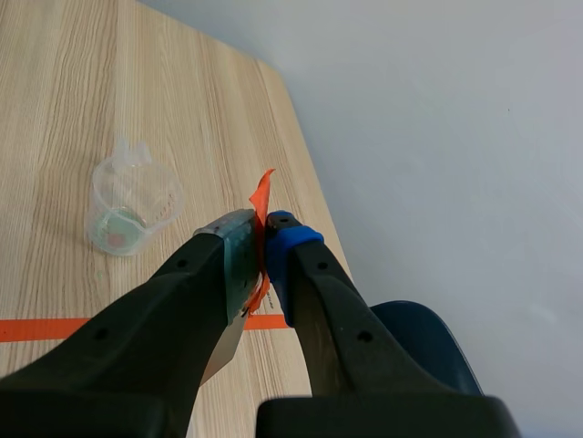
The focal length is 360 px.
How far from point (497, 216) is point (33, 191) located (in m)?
1.04

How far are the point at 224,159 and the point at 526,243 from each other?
35.16 inches

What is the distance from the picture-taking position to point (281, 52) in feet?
2.89

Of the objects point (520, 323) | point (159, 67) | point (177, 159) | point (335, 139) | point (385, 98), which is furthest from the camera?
point (520, 323)

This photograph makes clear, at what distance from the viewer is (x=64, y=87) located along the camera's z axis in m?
0.49

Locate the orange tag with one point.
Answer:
[261,205]

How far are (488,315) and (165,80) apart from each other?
1.21 metres

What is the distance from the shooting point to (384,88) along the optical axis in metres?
0.87

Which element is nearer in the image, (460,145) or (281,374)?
(281,374)

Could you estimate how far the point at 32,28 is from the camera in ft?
1.68

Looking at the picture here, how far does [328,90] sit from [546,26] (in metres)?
0.47

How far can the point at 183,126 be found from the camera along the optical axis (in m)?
0.59

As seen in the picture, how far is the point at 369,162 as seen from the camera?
994 millimetres

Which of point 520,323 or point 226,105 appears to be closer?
point 226,105

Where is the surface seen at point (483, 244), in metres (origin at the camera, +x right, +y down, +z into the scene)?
(0.551, 0.081, 1.049)

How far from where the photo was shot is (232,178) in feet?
1.94

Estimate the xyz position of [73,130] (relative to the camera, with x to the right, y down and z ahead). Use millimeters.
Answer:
(-293, -114, 462)

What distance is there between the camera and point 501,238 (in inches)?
40.26
